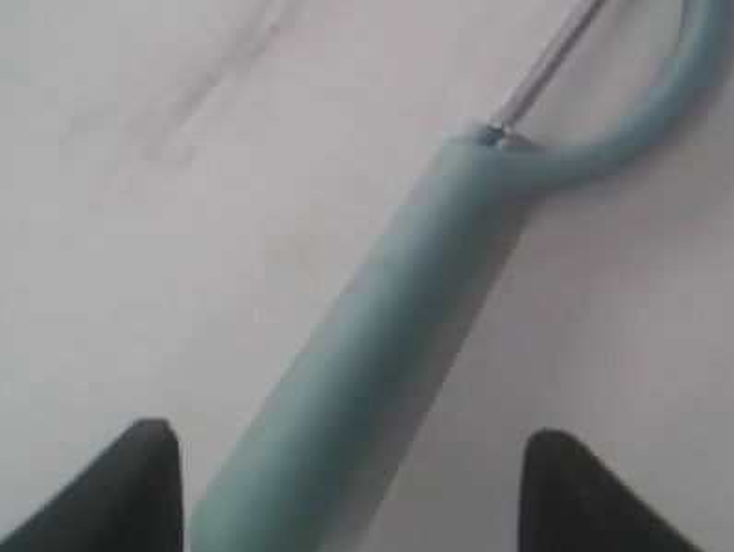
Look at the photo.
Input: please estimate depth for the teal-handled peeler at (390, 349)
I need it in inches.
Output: 6.5 inches
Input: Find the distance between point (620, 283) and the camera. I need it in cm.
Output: 17.8 centimeters
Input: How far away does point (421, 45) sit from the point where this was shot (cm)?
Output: 18.0 centimeters
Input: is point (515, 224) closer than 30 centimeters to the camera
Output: yes
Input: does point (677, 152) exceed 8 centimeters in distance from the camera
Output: yes
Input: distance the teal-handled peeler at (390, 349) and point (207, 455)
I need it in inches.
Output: 2.0 inches
